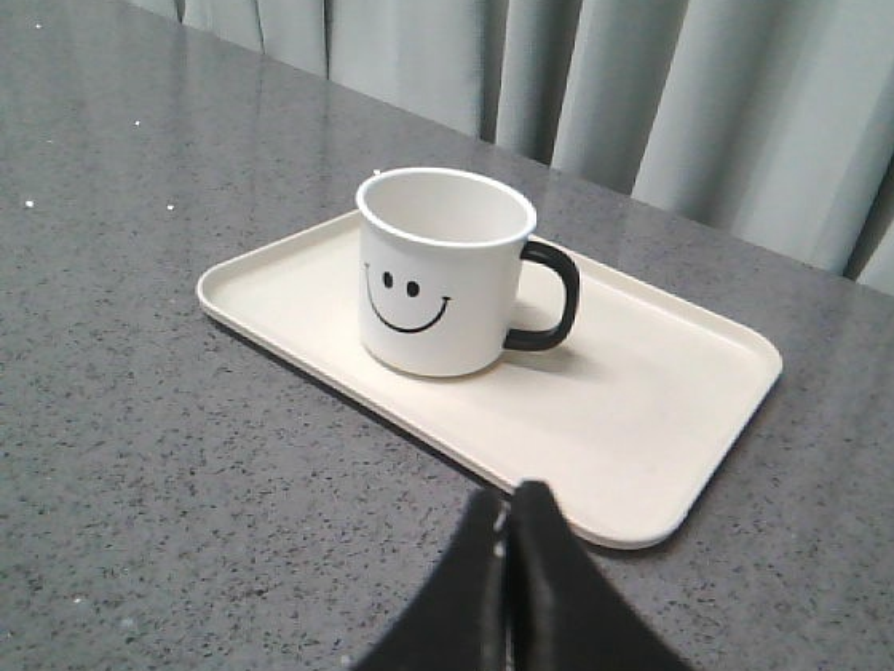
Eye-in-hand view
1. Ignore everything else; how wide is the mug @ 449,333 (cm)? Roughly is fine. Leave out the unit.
11
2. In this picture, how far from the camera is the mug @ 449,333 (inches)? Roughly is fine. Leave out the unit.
16
